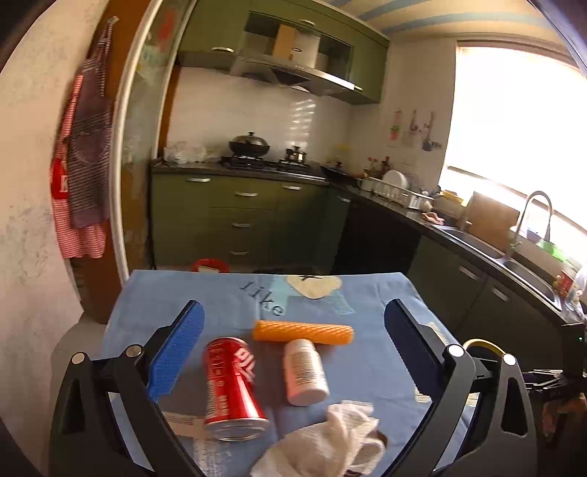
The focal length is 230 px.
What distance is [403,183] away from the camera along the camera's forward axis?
144.4 cm

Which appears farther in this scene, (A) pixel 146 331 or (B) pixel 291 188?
(B) pixel 291 188

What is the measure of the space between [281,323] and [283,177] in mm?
1354

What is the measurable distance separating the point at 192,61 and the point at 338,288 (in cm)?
186.2

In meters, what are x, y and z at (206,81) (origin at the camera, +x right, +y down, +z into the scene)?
(-0.709, -1.336, 1.429)

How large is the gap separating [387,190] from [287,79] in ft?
3.853

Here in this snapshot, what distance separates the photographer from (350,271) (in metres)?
1.480

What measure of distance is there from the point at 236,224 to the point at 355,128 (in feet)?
5.041

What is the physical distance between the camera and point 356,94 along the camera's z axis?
5.371 ft

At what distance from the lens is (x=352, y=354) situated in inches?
12.37

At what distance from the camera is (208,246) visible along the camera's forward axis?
1.516m

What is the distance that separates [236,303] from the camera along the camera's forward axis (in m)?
0.359

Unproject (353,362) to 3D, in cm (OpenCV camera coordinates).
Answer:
(9.5, 18.3, 30.0)

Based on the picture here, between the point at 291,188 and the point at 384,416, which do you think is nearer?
the point at 384,416

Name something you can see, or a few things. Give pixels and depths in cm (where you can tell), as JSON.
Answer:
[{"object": "blue tablecloth", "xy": [235, 305], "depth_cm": 35.7}, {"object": "red can", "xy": [232, 389], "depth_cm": 17.2}, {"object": "crumpled white tissue", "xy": [330, 444]}, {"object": "white pill bottle", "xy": [305, 371], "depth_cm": 22.9}, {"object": "orange ribbed tube", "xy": [303, 332], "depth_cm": 29.0}]

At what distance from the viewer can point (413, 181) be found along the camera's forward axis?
155.5 cm

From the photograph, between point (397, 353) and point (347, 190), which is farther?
point (347, 190)

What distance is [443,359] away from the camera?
0.062 m
